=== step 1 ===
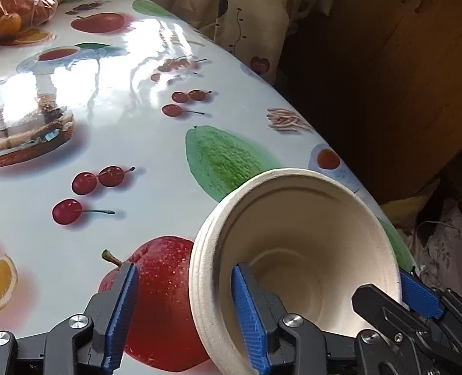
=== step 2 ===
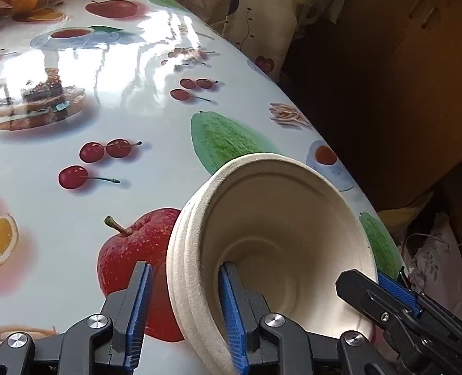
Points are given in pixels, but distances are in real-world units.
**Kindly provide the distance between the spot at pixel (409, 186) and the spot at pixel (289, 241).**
around 85.6 cm

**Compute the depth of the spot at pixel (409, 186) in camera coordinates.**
around 79.0 cm

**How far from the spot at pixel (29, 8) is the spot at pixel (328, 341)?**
around 45.9 cm

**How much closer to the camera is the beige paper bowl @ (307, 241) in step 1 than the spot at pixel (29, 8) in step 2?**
6.2 cm

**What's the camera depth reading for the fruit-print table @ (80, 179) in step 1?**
around 16.8 cm

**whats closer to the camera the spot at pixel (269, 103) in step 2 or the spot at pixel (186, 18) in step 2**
the spot at pixel (269, 103) in step 2

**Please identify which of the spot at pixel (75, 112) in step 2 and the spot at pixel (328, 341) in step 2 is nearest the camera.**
the spot at pixel (328, 341) in step 2

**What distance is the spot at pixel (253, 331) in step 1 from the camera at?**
around 7.9 cm

